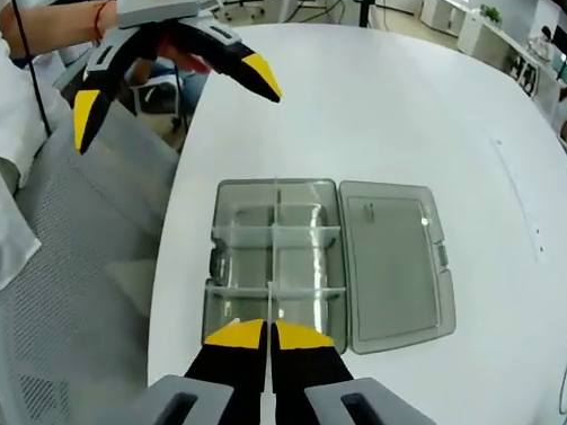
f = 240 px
Depth to the point at [102, 375], please.
1. 14.5 cm
2. 21.7 cm
Answer: 1
Depth to the point at [247, 78], please.
1. 10.1 cm
2. 5.9 cm
3. 17.5 cm
Answer: 3
Depth to the point at [307, 286], please.
1. 10.6 cm
2. 22.5 cm
3. 47.9 cm
4. 101.9 cm
Answer: 2
Depth to the point at [424, 38], please.
1. 217.6 cm
2. 140.7 cm
Answer: 1
Depth to the point at [130, 197], please.
1. 24.7 cm
2. 2.8 cm
3. 11.9 cm
4. 5.8 cm
Answer: 1
Depth to the point at [424, 301], please.
1. 27.3 cm
2. 19.2 cm
Answer: 2
